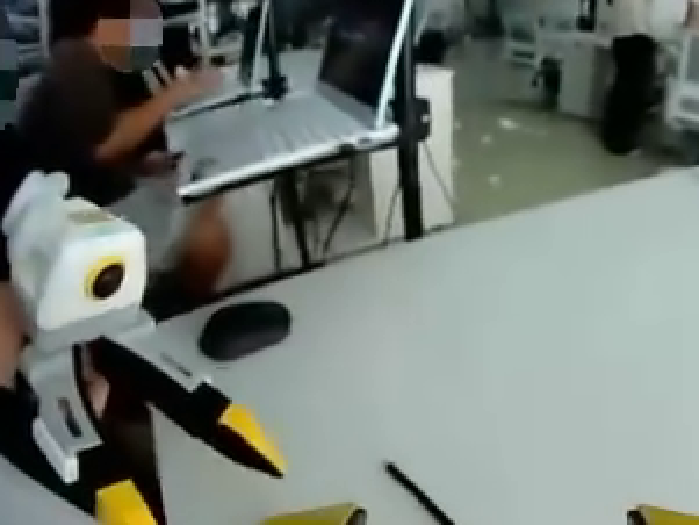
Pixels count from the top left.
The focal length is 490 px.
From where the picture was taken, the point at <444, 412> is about 38.4 cm away.
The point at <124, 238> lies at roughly 23.9 cm from the camera.
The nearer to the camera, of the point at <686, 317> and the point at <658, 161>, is the point at <686, 317>.
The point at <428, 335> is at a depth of 47.3 cm.
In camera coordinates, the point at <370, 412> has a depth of 39.8 cm.
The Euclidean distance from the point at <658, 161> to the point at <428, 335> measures 313.6 cm.
